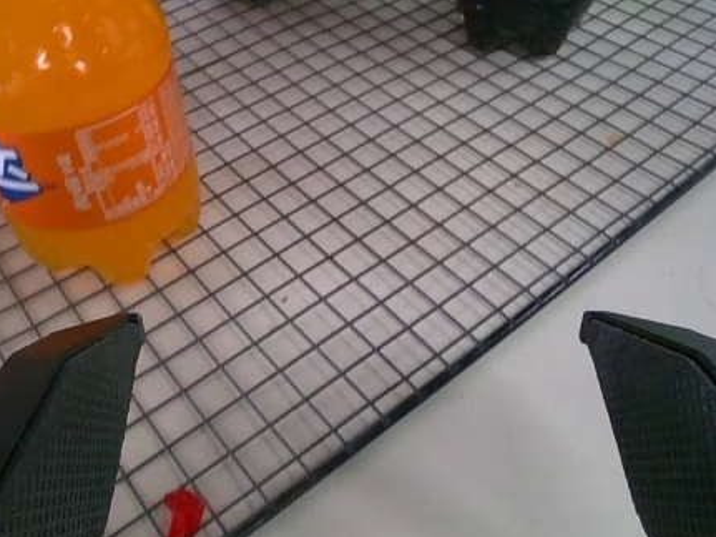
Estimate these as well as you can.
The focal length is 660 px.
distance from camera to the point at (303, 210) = 23.5 centimeters
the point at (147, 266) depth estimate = 20.9 centimeters
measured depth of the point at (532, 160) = 25.2 centimeters
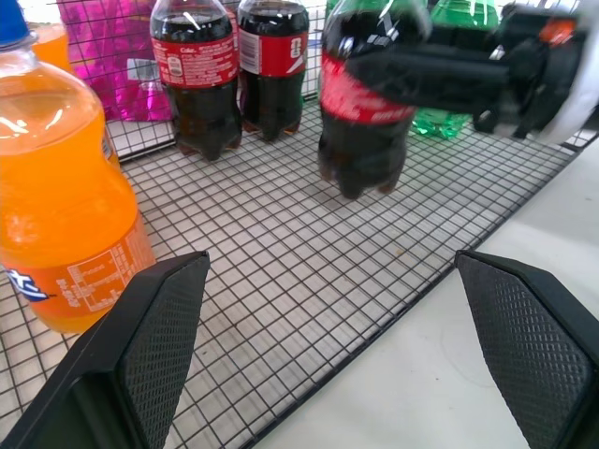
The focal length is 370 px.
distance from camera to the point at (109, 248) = 16.3 centimeters
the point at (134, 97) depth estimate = 36.3 centimeters
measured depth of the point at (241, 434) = 16.8 centimeters
